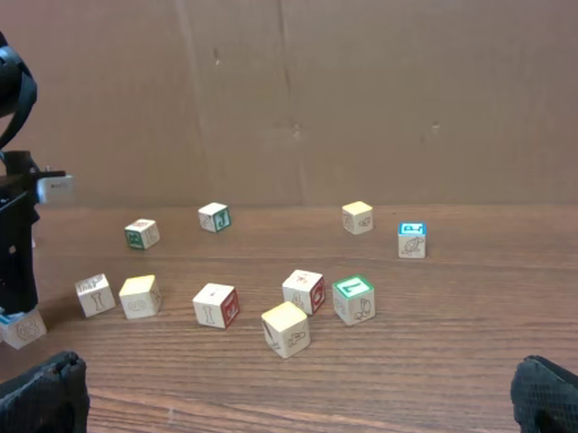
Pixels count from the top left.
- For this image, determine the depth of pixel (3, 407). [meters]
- approx. 0.070 meters
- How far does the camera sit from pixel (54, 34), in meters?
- approx. 0.658 meters
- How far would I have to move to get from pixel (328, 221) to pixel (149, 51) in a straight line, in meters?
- approx. 0.355 meters
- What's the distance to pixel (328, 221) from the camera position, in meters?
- approx. 0.594 meters
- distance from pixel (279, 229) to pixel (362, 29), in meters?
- approx. 0.282 meters
